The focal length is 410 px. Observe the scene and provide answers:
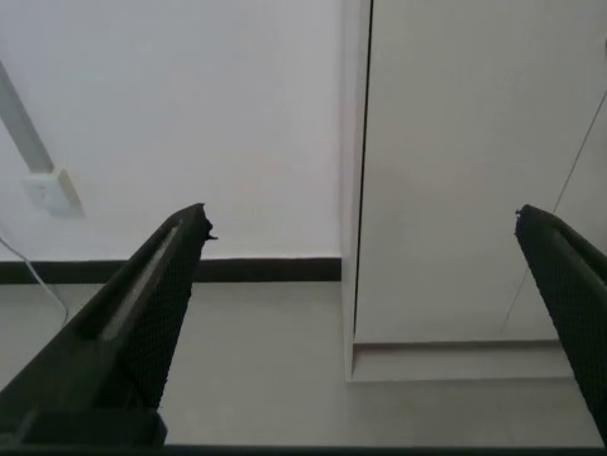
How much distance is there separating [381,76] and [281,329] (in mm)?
511

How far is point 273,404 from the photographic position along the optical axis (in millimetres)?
645

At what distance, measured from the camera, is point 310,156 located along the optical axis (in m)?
0.659

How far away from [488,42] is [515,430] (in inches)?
21.77

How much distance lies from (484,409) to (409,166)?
44.4 cm

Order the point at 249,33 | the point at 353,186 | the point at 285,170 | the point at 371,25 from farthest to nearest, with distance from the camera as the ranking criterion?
the point at 285,170, the point at 249,33, the point at 353,186, the point at 371,25

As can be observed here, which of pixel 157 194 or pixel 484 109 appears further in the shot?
pixel 157 194

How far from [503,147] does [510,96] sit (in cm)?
5.0

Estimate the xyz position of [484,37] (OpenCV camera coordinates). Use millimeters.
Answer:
(145, -152, 325)

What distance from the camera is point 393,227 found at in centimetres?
44.8

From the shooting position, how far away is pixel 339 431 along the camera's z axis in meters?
0.610

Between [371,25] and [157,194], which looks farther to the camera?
[157,194]

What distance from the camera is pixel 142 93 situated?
0.609 metres

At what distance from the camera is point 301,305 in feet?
2.543

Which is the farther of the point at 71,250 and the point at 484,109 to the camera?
the point at 71,250

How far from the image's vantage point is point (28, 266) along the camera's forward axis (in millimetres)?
795

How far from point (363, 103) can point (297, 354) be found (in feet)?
1.558

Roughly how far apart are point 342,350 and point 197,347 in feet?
0.808

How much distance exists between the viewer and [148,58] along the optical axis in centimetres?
58.0

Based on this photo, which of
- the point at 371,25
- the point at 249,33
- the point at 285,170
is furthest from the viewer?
the point at 285,170

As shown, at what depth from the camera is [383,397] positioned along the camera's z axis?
0.646m

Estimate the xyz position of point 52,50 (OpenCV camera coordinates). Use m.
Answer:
(-0.334, -0.237, 0.578)

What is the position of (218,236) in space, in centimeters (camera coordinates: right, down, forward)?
(-15.3, 1.5, 76.0)
